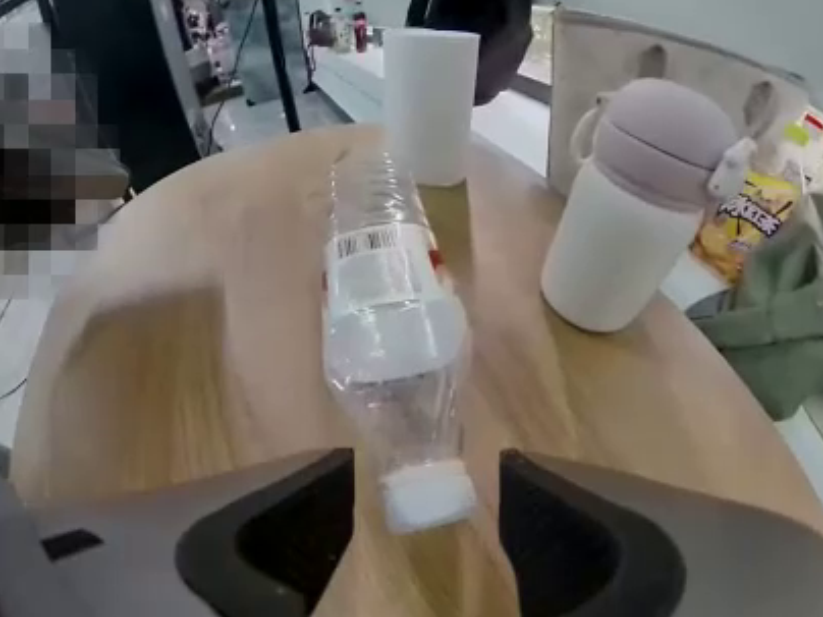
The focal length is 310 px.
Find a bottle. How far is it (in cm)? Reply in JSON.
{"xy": [398, 341], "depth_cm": 10.5}
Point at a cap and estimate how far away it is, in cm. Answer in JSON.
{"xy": [428, 493], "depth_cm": 8.5}
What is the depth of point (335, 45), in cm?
119.2
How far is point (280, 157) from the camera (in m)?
0.330
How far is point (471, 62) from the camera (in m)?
0.201
